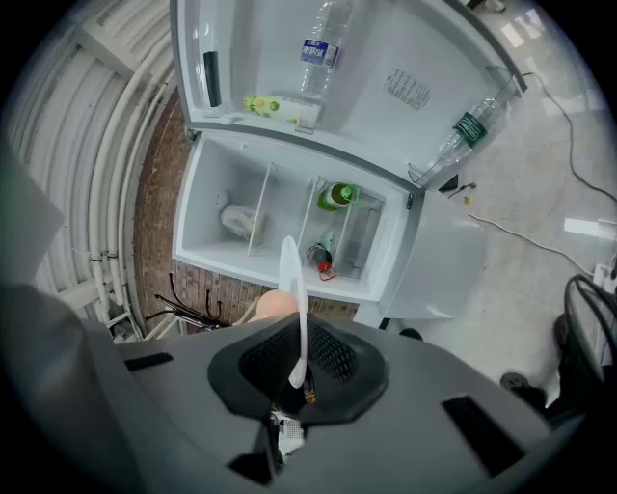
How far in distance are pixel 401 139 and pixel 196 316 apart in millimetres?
1093

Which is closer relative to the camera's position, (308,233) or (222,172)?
(222,172)

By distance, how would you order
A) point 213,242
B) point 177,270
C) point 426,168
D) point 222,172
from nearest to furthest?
point 426,168 < point 222,172 < point 213,242 < point 177,270

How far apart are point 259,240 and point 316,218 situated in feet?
1.185

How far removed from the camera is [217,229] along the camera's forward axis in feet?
2.131

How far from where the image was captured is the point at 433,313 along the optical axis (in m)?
0.513

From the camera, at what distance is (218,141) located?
411 mm

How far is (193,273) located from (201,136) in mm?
1112

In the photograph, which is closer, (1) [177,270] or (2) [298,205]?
(2) [298,205]

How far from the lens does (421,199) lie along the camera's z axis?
1.397ft

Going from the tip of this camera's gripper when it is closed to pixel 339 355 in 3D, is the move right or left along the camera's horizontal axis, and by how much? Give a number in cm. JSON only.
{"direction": "right", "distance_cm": 2.3}

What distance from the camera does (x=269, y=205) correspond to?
2.786ft

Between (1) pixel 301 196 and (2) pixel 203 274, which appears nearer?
(1) pixel 301 196

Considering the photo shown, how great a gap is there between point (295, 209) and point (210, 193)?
0.475m

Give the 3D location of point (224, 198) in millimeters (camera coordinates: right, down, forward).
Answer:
(-401, -219, 625)

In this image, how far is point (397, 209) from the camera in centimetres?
50.8

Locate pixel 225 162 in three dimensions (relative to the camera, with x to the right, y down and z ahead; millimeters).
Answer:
(-362, -356, 539)

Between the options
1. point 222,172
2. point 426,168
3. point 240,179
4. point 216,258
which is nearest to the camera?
point 426,168

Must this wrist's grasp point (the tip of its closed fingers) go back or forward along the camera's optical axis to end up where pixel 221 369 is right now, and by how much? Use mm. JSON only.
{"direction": "back", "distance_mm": 67}

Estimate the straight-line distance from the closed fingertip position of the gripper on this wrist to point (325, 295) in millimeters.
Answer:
438

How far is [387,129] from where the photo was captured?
0.245 metres

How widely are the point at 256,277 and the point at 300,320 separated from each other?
418mm

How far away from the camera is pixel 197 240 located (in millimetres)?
511

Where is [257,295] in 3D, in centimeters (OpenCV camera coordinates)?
(-41.3, 42.5, 112.7)

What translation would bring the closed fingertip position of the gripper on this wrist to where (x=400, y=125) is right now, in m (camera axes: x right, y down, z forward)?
(0.196, -0.295, 0.114)

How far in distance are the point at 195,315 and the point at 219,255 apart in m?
0.441

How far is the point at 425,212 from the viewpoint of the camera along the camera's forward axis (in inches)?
16.60
